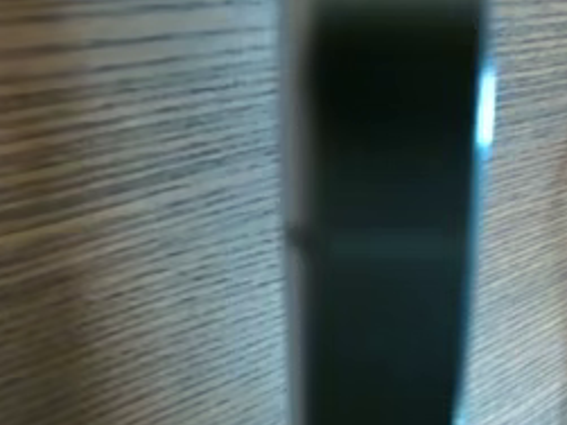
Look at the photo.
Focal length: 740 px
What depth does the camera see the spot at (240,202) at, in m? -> Roughly 0.137 m.
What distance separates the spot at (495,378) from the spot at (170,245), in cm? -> Roughly 12.6 cm.
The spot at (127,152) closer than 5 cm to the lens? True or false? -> False.
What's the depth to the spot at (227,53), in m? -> Roughly 0.125 m.
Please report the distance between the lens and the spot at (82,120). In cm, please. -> Roughly 11.5 cm.
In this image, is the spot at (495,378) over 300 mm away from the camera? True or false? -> False.
